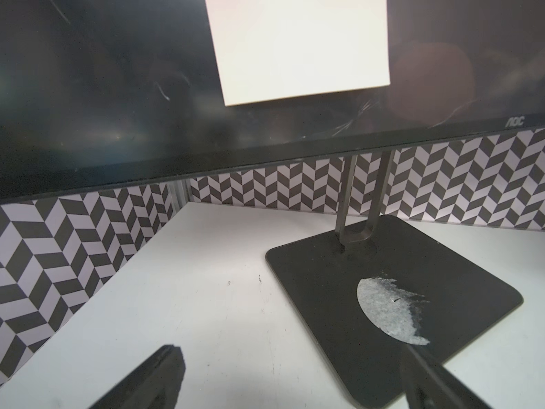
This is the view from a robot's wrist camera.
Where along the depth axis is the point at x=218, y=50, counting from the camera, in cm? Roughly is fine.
10 centimetres
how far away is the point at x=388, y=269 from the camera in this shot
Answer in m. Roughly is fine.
0.28 metres
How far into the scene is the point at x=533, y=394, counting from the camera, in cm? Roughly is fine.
18 centimetres
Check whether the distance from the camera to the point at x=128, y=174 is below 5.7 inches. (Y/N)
Y
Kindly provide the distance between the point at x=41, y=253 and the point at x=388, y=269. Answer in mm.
419 millimetres
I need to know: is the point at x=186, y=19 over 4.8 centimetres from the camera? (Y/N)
Y
